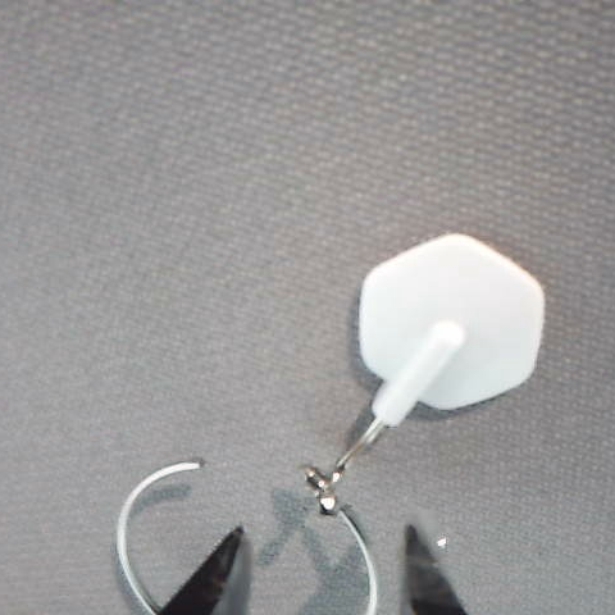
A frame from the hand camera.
<question>The hook at <451, 323> is on the left or the right of the end effector?</question>
<answer>right</answer>
<question>How deep is the hook at <451, 323> relative to the fingertips, in the gripper's pointing direction?</question>
<answer>1.8 centimeters</answer>
<question>How far above or below the gripper's pointing line is the hook at <451, 323> in the wrist camera image?</question>
<answer>2.9 centimeters up</answer>
